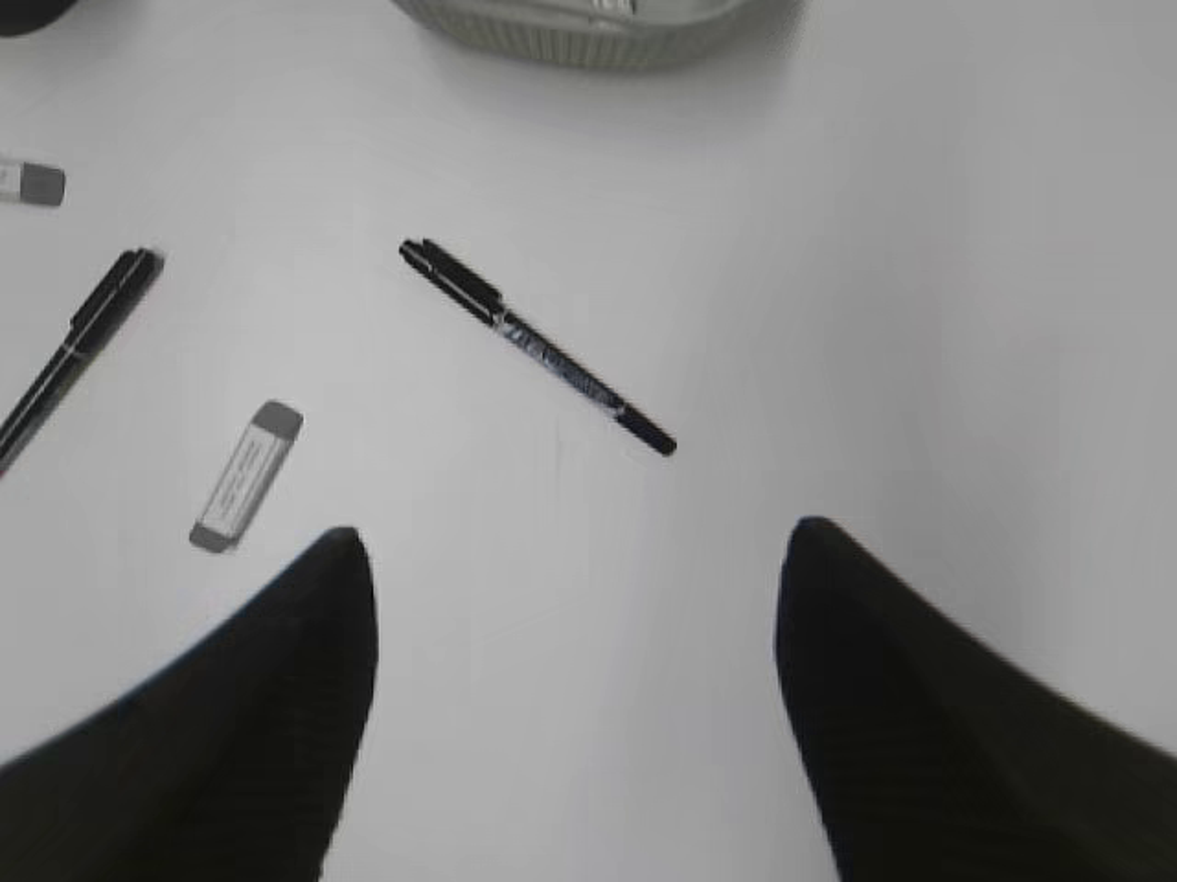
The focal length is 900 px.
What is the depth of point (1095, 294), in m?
0.380
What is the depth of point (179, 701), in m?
0.079
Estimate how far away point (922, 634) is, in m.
0.089
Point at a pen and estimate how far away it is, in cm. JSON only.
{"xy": [468, 289], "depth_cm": 36.2}
